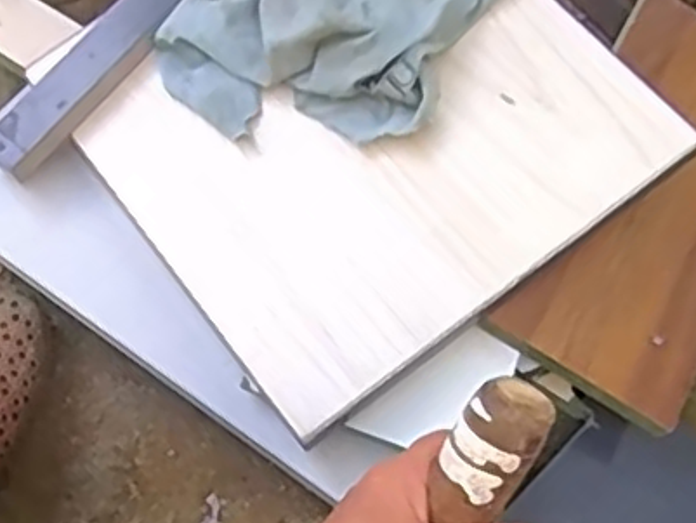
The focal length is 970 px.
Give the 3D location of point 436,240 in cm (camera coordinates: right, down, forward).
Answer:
(5.0, -1.1, 55.6)

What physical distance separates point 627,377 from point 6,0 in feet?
1.650

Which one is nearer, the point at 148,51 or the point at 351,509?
the point at 351,509

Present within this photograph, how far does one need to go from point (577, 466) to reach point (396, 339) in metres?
0.163

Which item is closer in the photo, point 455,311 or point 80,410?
point 455,311

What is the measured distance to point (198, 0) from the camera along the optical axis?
2.008 ft

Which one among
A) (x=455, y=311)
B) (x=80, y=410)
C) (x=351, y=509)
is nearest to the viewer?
(x=351, y=509)

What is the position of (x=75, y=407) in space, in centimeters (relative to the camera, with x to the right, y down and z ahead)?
(-17.1, 9.2, 59.5)

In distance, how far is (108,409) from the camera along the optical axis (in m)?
0.595

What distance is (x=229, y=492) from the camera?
1.910ft

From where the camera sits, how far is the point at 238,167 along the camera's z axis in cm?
58.7

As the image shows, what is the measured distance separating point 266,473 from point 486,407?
0.797 ft

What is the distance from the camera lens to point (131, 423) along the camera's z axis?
1.943 ft

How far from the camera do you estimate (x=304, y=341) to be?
1.766 ft

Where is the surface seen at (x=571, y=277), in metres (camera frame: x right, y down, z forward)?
(0.131, 0.010, 0.576)

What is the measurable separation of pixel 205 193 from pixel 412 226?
0.419 ft

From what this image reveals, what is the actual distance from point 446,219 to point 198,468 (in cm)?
21.3

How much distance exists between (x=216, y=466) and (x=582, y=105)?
30.7cm

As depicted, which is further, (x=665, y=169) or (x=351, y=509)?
(x=665, y=169)

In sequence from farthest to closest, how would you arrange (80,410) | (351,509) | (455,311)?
(80,410) > (455,311) > (351,509)

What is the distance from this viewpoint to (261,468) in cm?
58.7

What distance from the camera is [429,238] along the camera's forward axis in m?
0.557

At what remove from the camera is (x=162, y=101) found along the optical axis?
0.603 m
